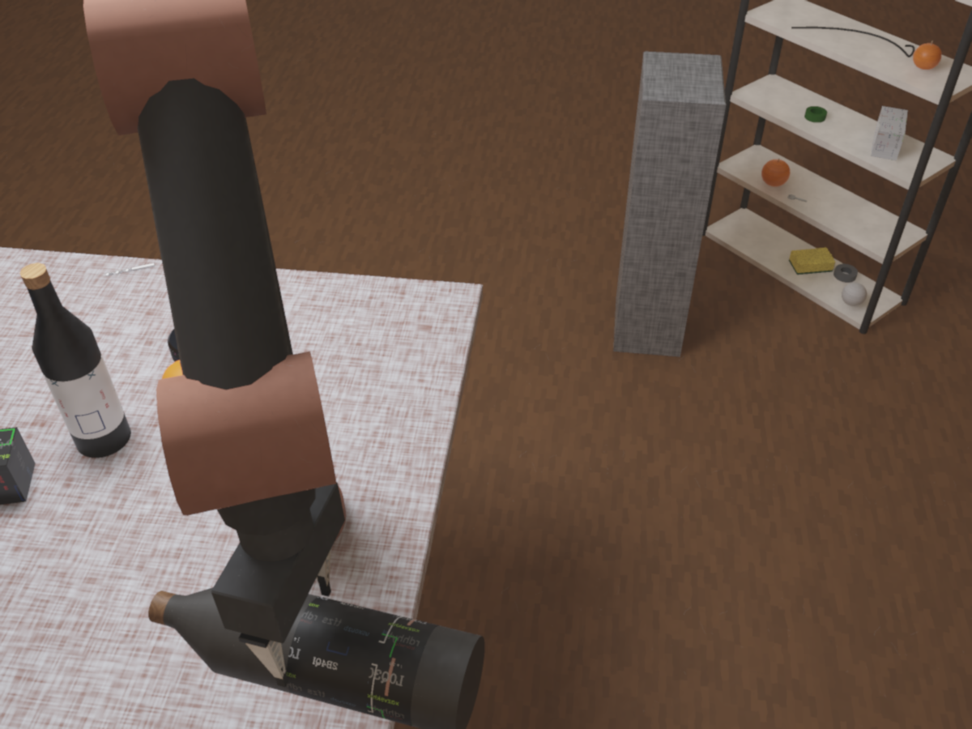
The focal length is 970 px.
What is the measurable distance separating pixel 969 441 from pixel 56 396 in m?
2.070

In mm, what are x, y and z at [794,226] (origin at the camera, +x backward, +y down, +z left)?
(-3012, -431, -962)

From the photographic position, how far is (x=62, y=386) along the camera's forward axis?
4.084ft

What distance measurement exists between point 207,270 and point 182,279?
0.77 inches

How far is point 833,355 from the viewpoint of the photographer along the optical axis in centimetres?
259.1

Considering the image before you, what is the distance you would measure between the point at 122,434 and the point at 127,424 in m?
0.020

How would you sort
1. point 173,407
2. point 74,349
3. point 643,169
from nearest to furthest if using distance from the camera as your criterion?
point 173,407
point 74,349
point 643,169

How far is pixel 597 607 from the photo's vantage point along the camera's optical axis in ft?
6.689

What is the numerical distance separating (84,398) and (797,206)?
202.9cm

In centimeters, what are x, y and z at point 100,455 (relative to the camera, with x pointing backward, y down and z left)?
(-134.0, 12.6, 53.6)

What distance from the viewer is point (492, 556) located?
7.004 feet

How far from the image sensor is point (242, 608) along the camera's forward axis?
0.736 metres

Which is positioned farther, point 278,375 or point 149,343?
point 149,343

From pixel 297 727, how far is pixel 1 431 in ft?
1.893

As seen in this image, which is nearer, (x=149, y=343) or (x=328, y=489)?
(x=328, y=489)

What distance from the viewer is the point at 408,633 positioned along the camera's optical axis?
840mm

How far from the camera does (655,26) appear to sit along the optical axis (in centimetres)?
403.5

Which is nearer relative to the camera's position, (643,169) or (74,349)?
(74,349)

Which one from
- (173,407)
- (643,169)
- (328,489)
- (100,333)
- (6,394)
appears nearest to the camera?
(173,407)

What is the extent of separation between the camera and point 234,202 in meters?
0.672

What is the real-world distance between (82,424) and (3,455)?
101 millimetres

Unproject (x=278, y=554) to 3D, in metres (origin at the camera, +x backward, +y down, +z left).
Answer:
(-0.743, 0.146, 0.160)

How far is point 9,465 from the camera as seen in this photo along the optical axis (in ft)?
4.081
